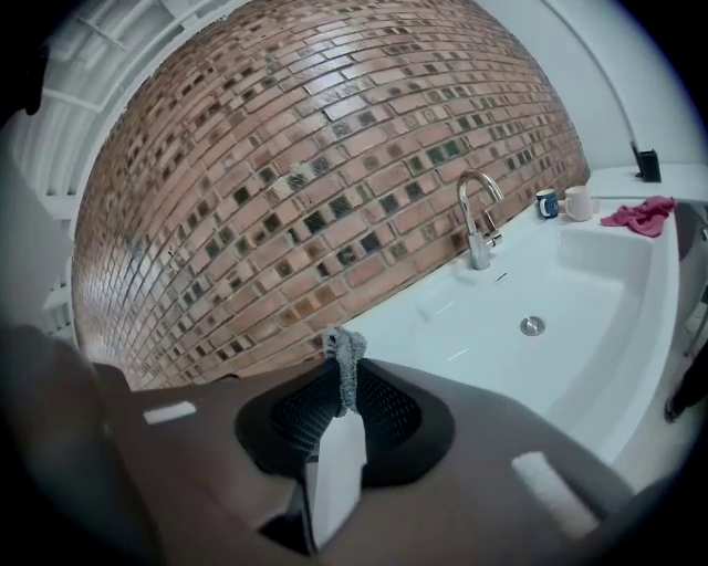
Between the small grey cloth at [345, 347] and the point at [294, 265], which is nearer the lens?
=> the small grey cloth at [345, 347]
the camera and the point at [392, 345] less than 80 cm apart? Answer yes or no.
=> yes
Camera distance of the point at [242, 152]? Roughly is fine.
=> 35 cm
